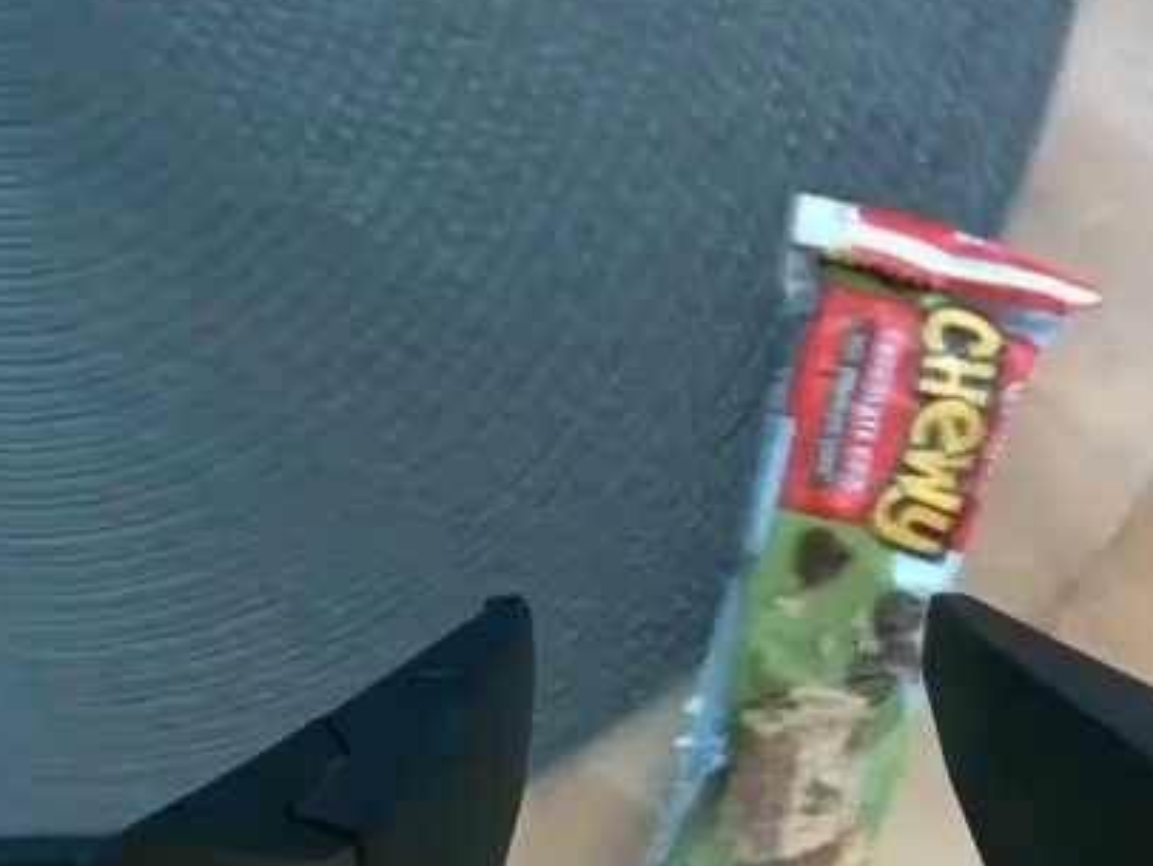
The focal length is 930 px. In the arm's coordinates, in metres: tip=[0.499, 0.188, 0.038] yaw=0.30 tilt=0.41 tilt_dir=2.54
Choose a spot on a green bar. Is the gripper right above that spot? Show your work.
Green bar: at (855, 636)
Where the gripper would land: (775, 617)
Error right in the picture ≈ 0.011 m
Error up in the picture ≈ -0.003 m
Picture right, in the arm's axes = (cos(yaw), sin(yaw)) = (cos(0.30), sin(0.30)) = (0.955, 0.296)
Picture up, in the arm's axes = (-sin(yaw), cos(yaw)) = (-0.296, 0.955)
Move = error right × picture right + error up × picture up = 0.011 × (0.955, 0.296) + (-0.003) × (-0.296, 0.955) = (0.011, 0.000) m
Goal = tip + move = (0.499, 0.188) + (0.011, 0.000) = (0.510, 0.188) m
Length of the move = √(0.011² + 0.000²) = 0.011 m
Lined up (within 0.02 m)? 0.011 < 0.02, so yes
